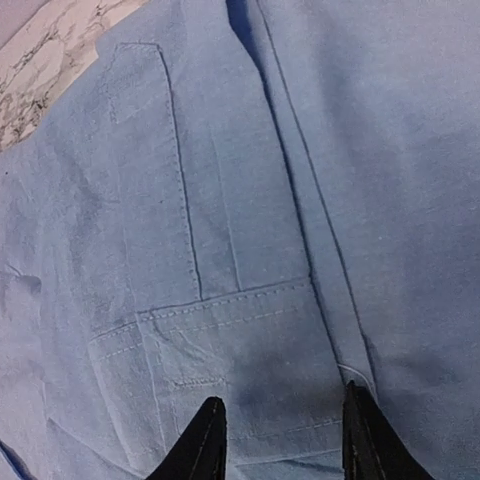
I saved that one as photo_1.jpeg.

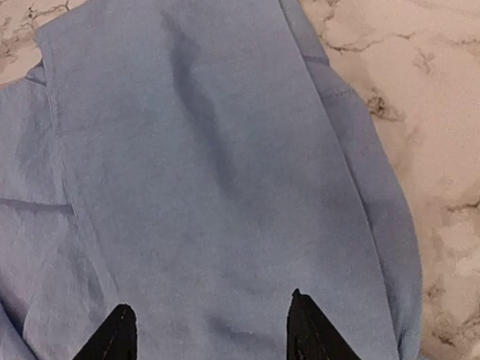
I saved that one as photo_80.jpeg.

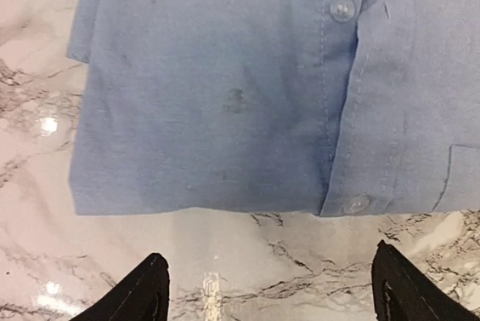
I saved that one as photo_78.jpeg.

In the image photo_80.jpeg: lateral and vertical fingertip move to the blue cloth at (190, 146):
Left by 0.2 inches; up by 0.6 inches.
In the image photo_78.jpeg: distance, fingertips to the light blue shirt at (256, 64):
3.2 inches.
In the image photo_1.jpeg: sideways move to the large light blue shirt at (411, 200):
Right by 1.5 inches.
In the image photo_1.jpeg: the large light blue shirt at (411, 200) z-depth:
3.7 inches.
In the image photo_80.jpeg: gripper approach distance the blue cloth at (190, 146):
3.8 inches.
